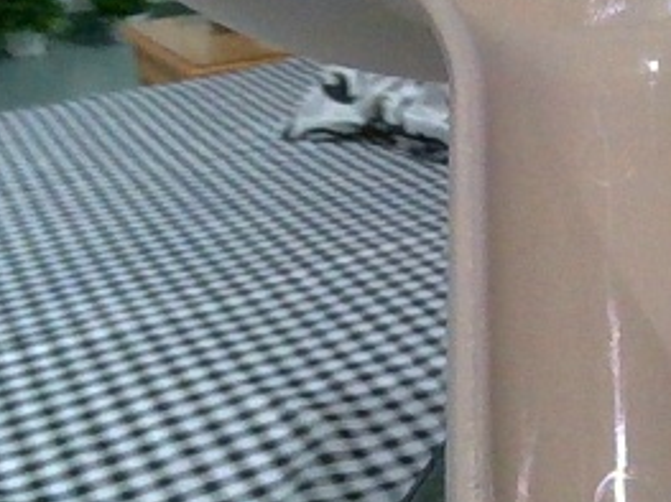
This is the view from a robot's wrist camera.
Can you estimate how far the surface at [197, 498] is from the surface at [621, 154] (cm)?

about 50.4 cm

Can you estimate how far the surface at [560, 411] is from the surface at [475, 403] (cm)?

about 1.2 cm

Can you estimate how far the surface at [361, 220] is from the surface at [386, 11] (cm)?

about 82.7 cm

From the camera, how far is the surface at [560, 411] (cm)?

about 8.6 cm

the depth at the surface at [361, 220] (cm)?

about 92.8 cm

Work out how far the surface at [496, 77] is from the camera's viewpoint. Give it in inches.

about 3.9 in

